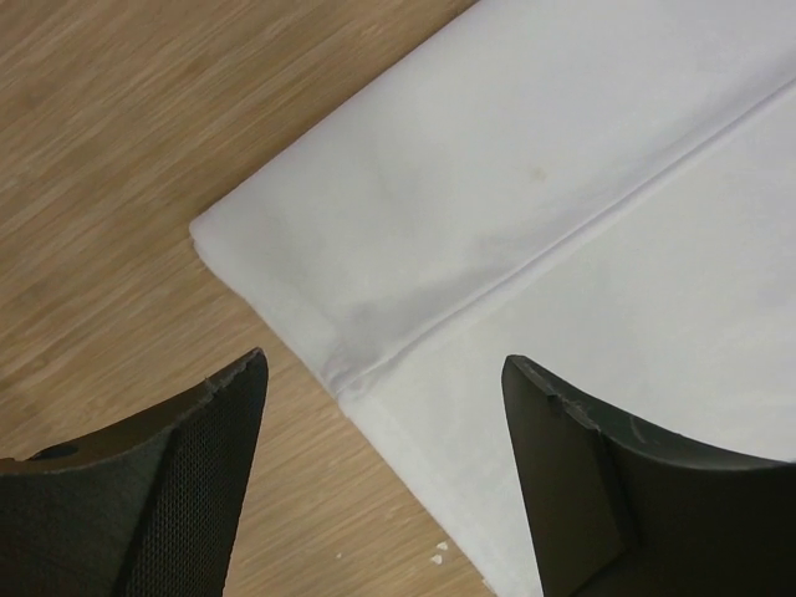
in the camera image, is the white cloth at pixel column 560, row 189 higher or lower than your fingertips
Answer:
higher
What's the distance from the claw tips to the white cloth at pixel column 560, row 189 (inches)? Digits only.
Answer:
5.3
